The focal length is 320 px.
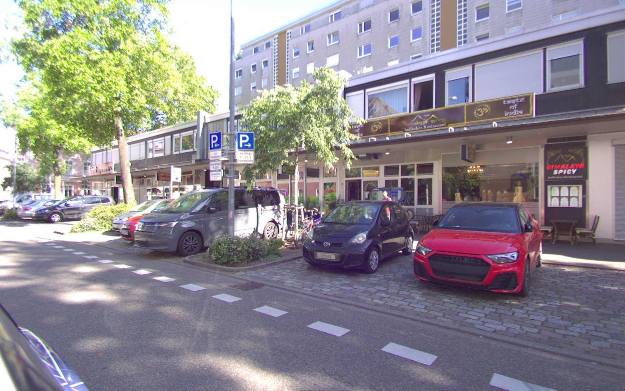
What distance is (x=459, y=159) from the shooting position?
12.8 m

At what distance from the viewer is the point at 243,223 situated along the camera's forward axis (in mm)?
10347

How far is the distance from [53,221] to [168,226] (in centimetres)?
1748

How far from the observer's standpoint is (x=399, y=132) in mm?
12250

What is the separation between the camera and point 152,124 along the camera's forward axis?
5208 cm

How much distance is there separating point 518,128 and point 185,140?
81.1 ft

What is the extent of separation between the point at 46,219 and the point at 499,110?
989 inches

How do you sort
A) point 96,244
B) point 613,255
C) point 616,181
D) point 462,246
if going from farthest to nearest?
1. point 96,244
2. point 616,181
3. point 613,255
4. point 462,246

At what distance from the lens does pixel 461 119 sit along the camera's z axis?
10.9 meters

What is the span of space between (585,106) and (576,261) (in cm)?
601

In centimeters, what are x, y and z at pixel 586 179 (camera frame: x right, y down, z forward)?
(896, -46, 1043)

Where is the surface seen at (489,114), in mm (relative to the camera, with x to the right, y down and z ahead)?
(5832, -2490, 10441)

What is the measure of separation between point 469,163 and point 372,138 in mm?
3854

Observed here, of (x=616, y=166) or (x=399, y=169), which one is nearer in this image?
(x=616, y=166)

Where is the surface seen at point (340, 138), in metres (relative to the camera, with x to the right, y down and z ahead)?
(1.05, -1.73, 10.31)

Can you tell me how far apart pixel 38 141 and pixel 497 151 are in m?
31.7

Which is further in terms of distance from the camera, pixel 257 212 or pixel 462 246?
pixel 257 212

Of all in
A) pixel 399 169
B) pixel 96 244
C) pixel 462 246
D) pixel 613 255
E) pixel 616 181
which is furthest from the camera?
pixel 399 169

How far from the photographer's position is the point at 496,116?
1024 cm

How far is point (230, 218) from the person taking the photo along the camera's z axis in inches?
391

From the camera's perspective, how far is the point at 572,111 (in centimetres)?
1066

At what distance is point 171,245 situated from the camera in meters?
8.50
